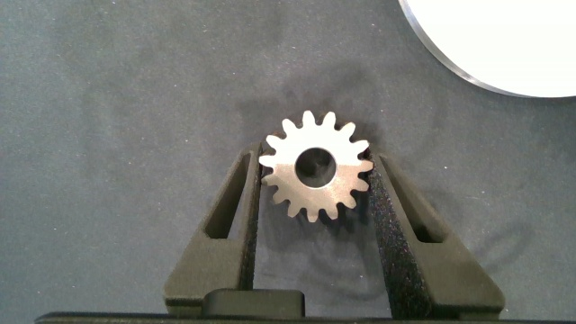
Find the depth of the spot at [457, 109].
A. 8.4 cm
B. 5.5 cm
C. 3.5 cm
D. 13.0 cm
D. 13.0 cm
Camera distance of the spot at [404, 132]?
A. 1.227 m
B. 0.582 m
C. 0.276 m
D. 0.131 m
D. 0.131 m
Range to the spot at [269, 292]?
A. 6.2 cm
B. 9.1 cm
A. 6.2 cm
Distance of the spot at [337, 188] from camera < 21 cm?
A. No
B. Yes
B. Yes
